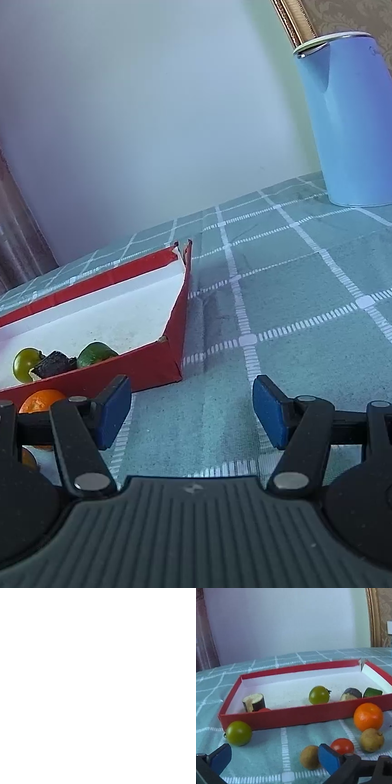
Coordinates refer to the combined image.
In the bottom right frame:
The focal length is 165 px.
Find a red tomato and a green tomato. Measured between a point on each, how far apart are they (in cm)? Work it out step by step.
Red tomato: at (342, 746), depth ≈ 16.5 cm
Green tomato: at (319, 695), depth ≈ 26.0 cm
Offset across the image ≈ 6.1 cm
Depth offset = 26.0 − 16.5 = 9.5 cm
Distance = √(offset across the image² + depth offset²) = √(6.1² + 9.5²) = 11.3 cm
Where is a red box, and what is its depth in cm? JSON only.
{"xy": [302, 717], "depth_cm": 23.2}
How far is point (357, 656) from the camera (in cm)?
53.6
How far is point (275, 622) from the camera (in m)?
1.092
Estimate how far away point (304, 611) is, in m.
1.006
